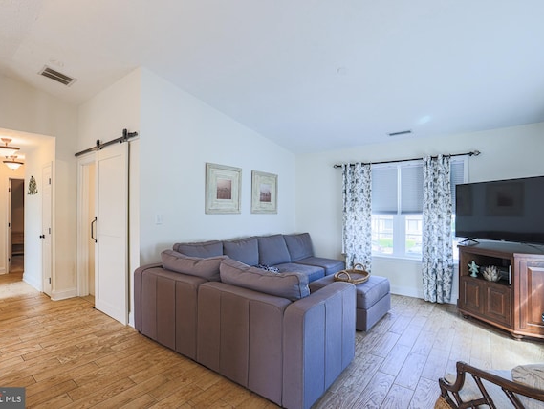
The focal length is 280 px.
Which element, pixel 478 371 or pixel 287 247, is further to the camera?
pixel 287 247

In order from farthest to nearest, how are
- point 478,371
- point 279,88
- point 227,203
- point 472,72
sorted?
1. point 227,203
2. point 279,88
3. point 472,72
4. point 478,371

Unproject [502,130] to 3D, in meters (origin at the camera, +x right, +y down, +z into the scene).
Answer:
(3.06, -0.98, 3.83)

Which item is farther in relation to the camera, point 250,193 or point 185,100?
point 250,193

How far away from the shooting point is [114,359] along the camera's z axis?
2.47m

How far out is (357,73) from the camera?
2.94m

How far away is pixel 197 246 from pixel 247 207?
4.70ft

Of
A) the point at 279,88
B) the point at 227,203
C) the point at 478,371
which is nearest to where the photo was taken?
the point at 478,371

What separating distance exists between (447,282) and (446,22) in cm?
335

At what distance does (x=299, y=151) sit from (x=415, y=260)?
2772 millimetres

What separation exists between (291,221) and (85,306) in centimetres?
366

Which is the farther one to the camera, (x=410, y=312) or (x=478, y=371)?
(x=410, y=312)

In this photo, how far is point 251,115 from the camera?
4118 millimetres

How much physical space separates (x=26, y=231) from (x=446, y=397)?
663 centimetres

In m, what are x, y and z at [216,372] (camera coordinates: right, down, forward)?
(-0.45, 1.36, 2.28)

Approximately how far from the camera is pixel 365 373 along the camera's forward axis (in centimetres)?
236

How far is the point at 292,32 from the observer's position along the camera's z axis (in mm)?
2451

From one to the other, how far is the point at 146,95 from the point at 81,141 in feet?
5.88

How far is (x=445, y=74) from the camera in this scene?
2.81 m

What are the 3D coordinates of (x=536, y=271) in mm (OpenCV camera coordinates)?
(2727, 690, 2975)

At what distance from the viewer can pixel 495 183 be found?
348 centimetres

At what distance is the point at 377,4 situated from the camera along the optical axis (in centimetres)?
211

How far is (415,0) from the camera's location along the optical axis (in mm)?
2058
